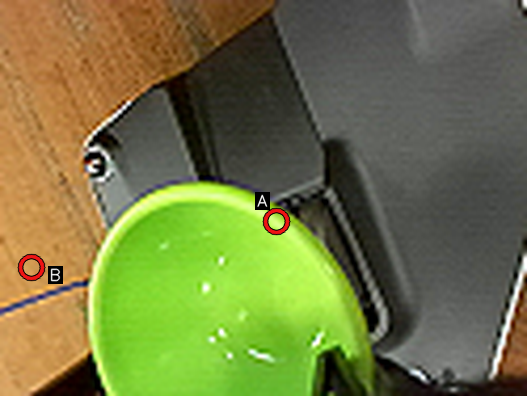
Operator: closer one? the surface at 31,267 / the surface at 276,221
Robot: the surface at 276,221
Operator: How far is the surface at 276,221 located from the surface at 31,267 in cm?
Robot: 151.9 cm
